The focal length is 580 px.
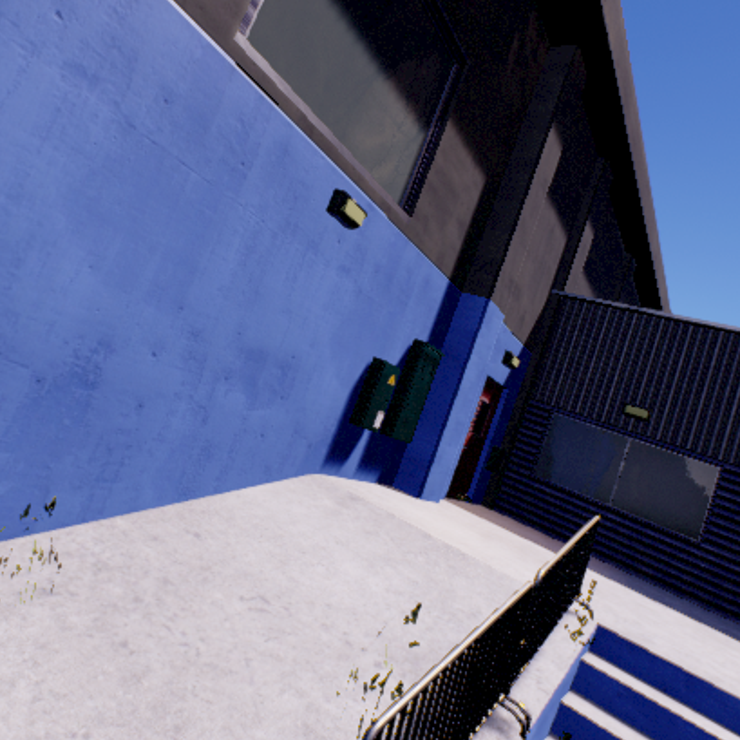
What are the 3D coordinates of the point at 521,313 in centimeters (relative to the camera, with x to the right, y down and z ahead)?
(305, -125, 1245)

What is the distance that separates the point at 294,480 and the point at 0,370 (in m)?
4.20

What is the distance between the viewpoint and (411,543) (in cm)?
677

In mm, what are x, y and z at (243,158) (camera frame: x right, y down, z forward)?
(-1218, -2049, 5243)

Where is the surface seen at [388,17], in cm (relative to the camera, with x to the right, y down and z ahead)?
(23, -431, 663)

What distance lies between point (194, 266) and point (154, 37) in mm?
1984

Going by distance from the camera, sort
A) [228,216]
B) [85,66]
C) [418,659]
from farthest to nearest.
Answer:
[228,216], [418,659], [85,66]

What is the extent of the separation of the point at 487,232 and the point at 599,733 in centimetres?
736

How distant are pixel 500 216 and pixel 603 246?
24.7 feet

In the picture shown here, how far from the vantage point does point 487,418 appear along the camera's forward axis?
41.7 ft

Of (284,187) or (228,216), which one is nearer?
(228,216)

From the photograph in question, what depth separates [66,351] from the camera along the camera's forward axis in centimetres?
433

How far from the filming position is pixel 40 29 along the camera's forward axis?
3.38m

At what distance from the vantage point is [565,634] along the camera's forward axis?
19.4 feet

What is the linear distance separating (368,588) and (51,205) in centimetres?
420

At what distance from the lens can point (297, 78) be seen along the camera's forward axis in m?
5.69

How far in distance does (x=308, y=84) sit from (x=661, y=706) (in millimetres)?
6493

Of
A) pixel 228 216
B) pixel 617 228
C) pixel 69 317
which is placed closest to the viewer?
pixel 69 317

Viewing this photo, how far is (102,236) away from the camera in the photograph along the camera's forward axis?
427 centimetres

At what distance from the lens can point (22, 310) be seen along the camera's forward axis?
3925mm

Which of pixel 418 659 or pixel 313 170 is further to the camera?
pixel 313 170

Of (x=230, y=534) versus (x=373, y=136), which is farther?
(x=373, y=136)

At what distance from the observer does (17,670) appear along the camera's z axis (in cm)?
336
